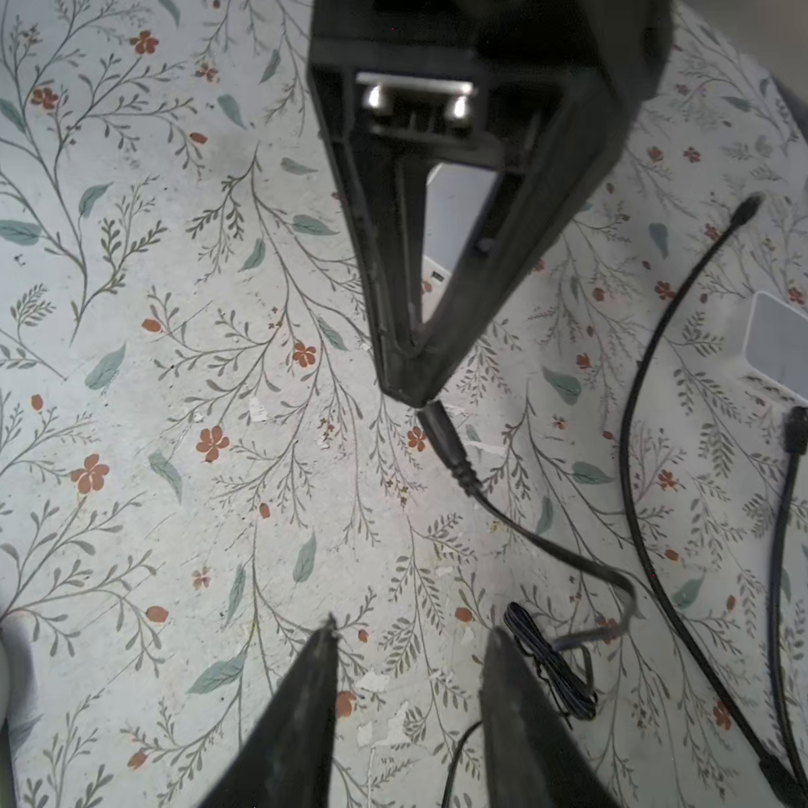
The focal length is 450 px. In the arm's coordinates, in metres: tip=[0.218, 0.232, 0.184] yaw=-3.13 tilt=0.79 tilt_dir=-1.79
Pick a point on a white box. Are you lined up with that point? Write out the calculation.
White box: at (802, 364)
Spot straight below the gripper: (338, 581)
Error right in the picture ≈ 0.344 m
Error up in the picture ≈ 0.139 m
Picture right, in the arm's axes = (cos(yaw), sin(yaw)) = (cos(-3.13), sin(-3.13)) = (-1.000, -0.012)
Picture up, in the arm's axes = (-sin(yaw), cos(yaw)) = (0.012, -1.000)
Move = error right * picture right + error up * picture up = 0.344 * (-1.000, -0.012) + 0.139 * (0.012, -1.000) = (-0.342, -0.143) m
Goal = tip + move = (0.218, 0.232) + (-0.342, -0.143) = (-0.124, 0.089) m
Distance to move = sqrt((-0.342)^2 + (-0.143)^2) = 0.371 m
Lined up (within 0.02 m)? 0.371 >= 0.02, so no
